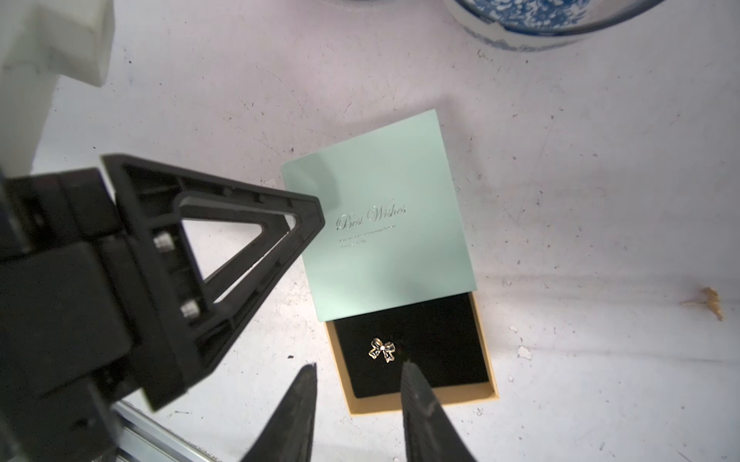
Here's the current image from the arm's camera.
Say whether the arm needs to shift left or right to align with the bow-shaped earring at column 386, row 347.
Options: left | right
right
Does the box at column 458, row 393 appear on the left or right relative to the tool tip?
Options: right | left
right
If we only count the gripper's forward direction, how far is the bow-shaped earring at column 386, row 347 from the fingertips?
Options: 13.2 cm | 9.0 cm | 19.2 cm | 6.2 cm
6.2 cm
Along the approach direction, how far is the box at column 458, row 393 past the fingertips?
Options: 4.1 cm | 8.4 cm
4.1 cm
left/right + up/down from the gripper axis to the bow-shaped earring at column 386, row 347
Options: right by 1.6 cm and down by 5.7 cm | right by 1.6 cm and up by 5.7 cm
right by 1.6 cm and down by 5.7 cm
